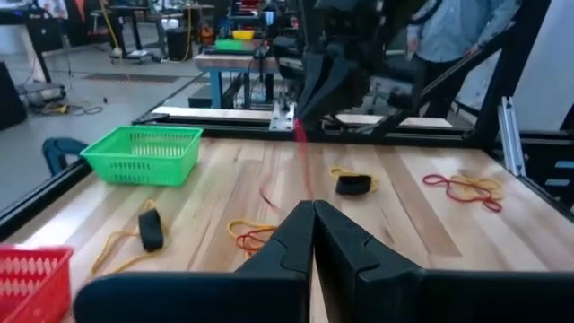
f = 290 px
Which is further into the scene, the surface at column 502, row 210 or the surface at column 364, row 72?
The surface at column 502, row 210.

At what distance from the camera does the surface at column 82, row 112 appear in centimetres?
Approx. 318.7 centimeters.

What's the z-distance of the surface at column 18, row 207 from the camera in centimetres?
Approx. 36.6 centimeters.

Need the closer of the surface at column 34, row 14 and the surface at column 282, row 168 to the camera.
The surface at column 282, row 168.

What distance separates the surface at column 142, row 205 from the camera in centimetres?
Approx. 40.7 centimeters.

